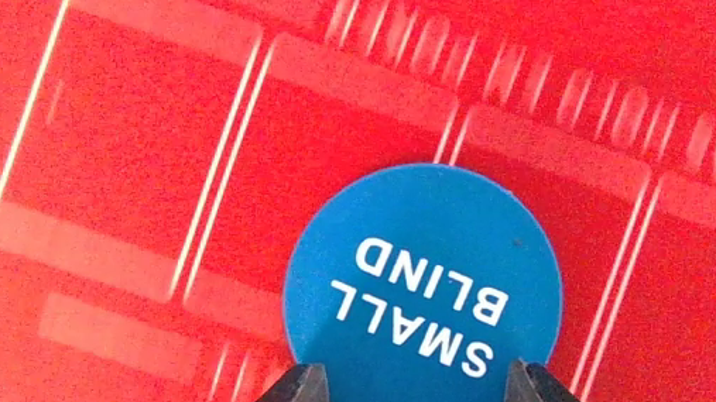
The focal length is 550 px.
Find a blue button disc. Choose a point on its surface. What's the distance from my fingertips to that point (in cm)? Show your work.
Where the fingertips would meet: pixel (416, 396), depth ≈ 9.5 cm
Blue button disc: pixel (424, 281), depth ≈ 9.2 cm
Forward = object depth - fingertip depth = 9.2 - 9.5 = -0.3 cm
Right of the fingertips ≈ 0.1 cm
Down from the fingertips ≈ -2.0 cm
Distance = √(forward² + right² + down²) = √((-0.3)² + 0.1² + (-2.0)²) = 2.0 cm
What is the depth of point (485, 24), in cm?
9.9
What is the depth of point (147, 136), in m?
0.10
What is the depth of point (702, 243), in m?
0.10
